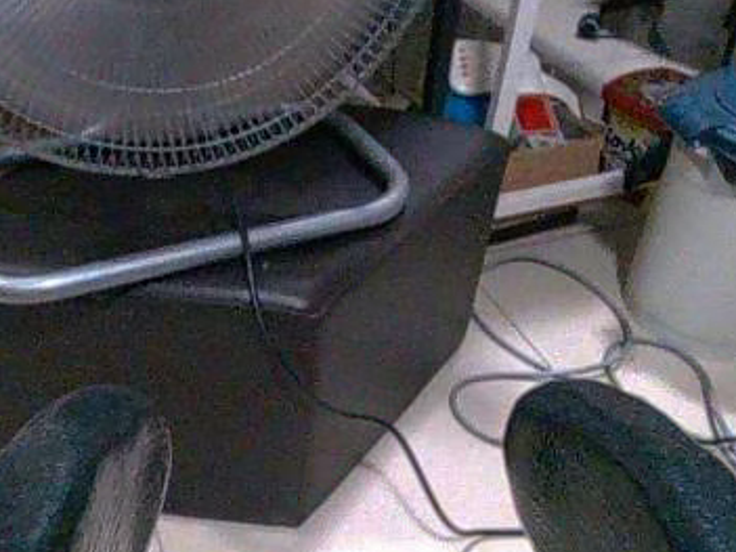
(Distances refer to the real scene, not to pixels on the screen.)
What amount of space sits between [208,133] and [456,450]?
50.6 centimetres

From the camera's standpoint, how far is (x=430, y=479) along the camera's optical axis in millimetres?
992

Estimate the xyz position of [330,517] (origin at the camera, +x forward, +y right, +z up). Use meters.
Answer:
(0.938, -0.042, -0.267)

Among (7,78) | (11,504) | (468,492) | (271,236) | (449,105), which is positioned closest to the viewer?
(11,504)

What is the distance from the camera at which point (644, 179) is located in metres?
1.291

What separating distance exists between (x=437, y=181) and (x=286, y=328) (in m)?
0.251

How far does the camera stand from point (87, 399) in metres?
0.088

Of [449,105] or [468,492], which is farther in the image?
[449,105]

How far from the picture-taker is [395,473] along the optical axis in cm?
99.6

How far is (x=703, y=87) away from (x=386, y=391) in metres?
0.540

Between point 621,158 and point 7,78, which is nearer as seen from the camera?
point 7,78

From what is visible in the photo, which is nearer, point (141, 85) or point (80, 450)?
point (80, 450)

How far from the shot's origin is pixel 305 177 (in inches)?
33.75

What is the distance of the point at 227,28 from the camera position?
66.9 cm

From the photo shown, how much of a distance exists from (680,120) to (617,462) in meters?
1.083

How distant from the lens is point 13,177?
820mm

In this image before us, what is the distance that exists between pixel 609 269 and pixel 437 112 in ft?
1.293

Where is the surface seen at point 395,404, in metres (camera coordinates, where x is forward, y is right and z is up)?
(1.023, 0.030, -0.153)

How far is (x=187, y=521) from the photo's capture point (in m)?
0.914

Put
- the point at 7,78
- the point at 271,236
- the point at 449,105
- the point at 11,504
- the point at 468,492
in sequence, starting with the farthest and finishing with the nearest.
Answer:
the point at 449,105
the point at 468,492
the point at 271,236
the point at 7,78
the point at 11,504

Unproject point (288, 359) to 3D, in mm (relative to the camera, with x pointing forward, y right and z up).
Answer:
(771, -73, -76)

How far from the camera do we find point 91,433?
0.078m
